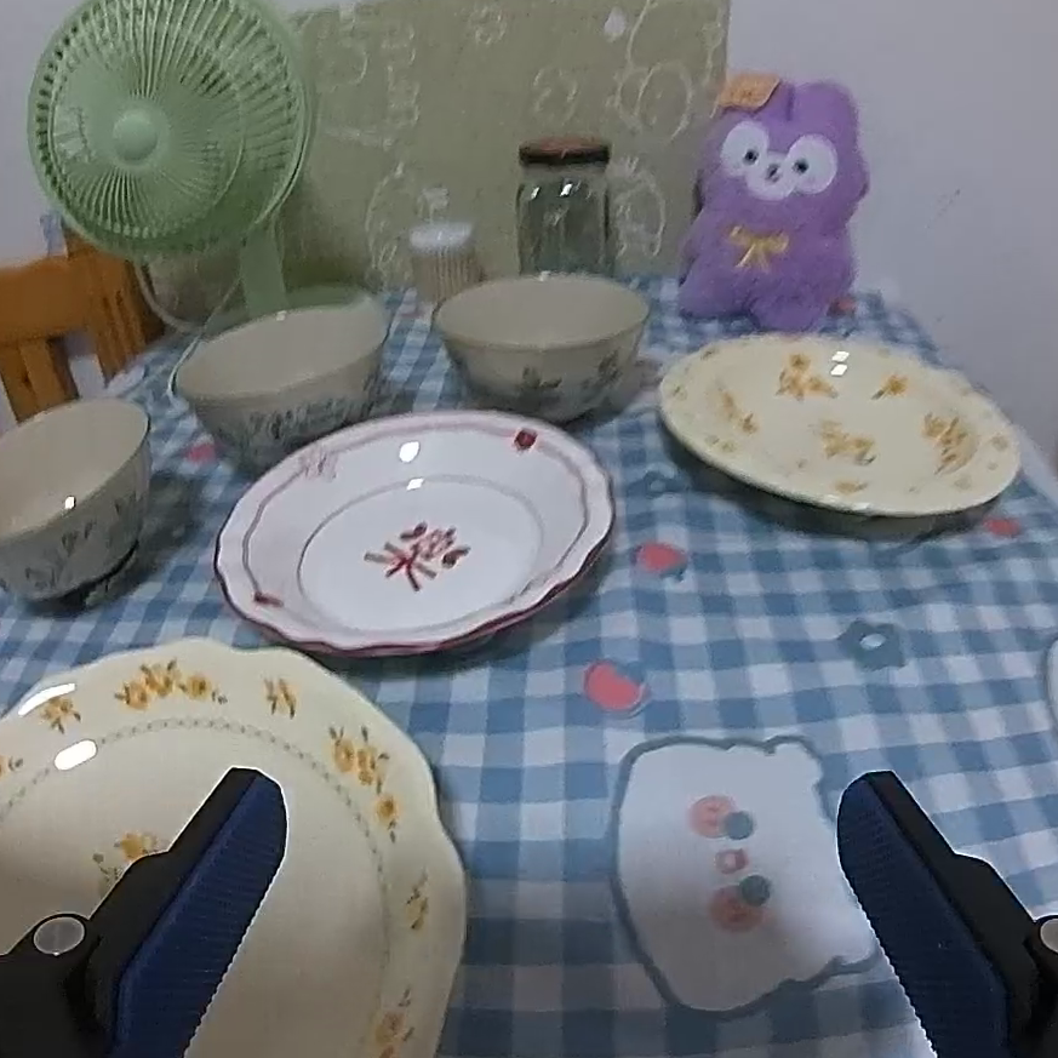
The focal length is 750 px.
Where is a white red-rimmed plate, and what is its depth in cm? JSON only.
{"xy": [407, 532], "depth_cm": 35.3}
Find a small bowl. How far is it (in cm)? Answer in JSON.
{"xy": [36, 548], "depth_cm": 26.9}
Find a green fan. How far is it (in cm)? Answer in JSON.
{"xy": [172, 110], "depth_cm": 34.8}
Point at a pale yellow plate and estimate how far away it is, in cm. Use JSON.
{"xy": [831, 422], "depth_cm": 42.7}
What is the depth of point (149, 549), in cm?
36.3
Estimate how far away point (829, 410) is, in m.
0.436
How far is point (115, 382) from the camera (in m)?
0.548
